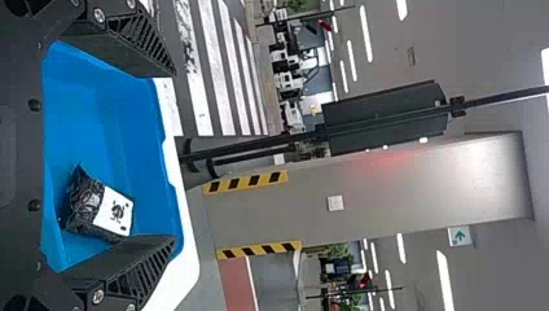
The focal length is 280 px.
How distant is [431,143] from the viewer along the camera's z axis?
2.539 m

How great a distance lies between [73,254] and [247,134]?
172.56 inches

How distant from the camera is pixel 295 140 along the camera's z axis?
5.626 feet

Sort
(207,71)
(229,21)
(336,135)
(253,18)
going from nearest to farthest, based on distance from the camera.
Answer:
1. (336,135)
2. (207,71)
3. (229,21)
4. (253,18)

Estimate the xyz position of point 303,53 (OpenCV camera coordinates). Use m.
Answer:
(0.890, -3.625, 10.127)

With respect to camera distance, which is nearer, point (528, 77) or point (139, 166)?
point (139, 166)

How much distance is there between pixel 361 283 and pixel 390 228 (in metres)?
6.976

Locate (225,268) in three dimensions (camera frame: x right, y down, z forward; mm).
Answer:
(-507, 1097, 2682)

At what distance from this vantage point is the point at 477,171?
2274mm

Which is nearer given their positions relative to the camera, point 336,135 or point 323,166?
point 336,135

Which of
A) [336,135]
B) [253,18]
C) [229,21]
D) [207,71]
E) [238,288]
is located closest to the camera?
[336,135]

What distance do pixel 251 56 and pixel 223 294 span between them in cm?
502.0

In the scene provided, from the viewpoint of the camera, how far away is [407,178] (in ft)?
7.717

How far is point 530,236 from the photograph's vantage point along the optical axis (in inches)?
90.42

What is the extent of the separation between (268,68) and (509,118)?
21.439ft

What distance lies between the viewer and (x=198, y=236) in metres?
2.347

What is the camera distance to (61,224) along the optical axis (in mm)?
356

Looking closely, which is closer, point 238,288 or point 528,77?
point 528,77

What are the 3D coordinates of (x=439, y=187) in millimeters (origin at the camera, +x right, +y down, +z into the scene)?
(1334, 274, 2321)

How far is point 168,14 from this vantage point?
250.3 cm

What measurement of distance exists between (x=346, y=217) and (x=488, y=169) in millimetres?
1209

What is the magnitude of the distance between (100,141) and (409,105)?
1626 mm

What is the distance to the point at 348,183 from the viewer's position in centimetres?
241.6
